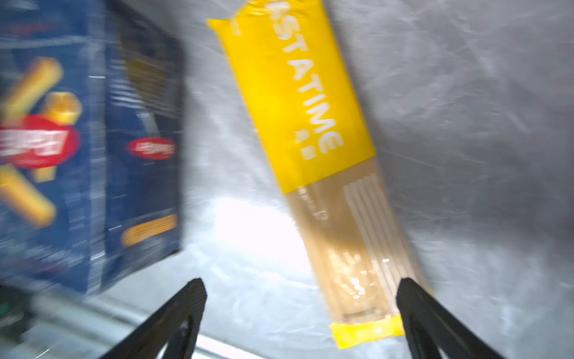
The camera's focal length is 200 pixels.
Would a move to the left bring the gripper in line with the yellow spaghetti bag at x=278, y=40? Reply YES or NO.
YES
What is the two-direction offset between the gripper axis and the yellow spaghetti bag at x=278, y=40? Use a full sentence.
Aligning the claw with the yellow spaghetti bag at x=278, y=40 in the end effector's frame takes 14 millimetres left and 104 millimetres up.
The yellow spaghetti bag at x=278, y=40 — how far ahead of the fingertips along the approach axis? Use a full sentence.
Counting only the direction the gripper points, the yellow spaghetti bag at x=278, y=40 is ahead of the jaw tips by 110 millimetres.
